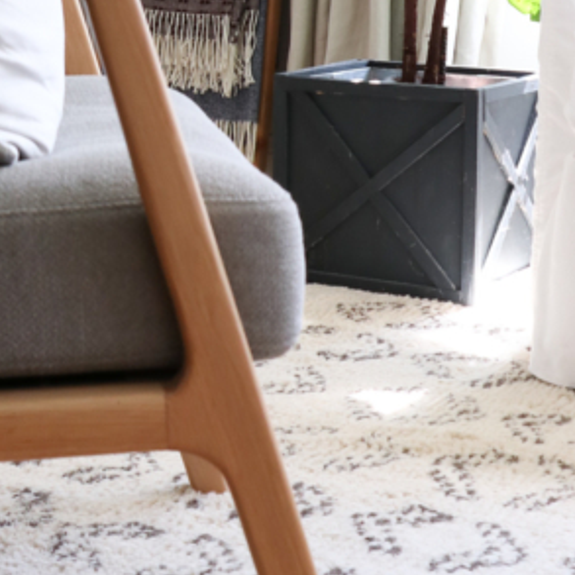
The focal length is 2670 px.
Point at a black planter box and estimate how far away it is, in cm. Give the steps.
Position in the image: (407, 175)
Endpoints: (275, 134), (530, 212)
Apparent size = √((530 − 275)² + (212 − 134)²) = 267 px
Real size ≈ 33.1 cm
Depth = focal length × real size / apparent size = 2670 × 33.1 / 267 = 331.0 cm
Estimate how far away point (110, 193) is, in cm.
200.2
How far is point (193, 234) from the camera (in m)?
1.951
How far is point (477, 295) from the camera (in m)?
3.266
